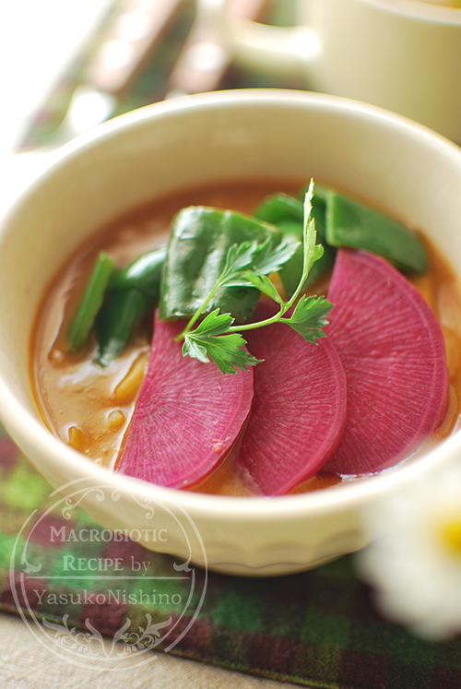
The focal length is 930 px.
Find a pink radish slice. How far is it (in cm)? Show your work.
Pixel: (384, 363)
Edges: (375, 256), (392, 465)
Span in pixels = √((392 − 375)² + (465 − 256)²) = 210 px
True span ≈ 5.3 cm
Distance from the camera = focal length × true span / span in pixels = 930 × 5.3 / 210 = 23.5 cm
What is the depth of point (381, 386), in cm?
23.0
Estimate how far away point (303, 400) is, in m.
0.224
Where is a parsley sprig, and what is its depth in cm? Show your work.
Pixel: (255, 275)
Edges: (202, 360), (314, 221)
Span in pixels = √((314 − 202)² + (360 − 221)²) = 179 px
True span ≈ 4.4 cm
Distance from the camera = focal length × true span / span in pixels = 930 × 4.4 / 179 = 22.9 cm
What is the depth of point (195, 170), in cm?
29.6
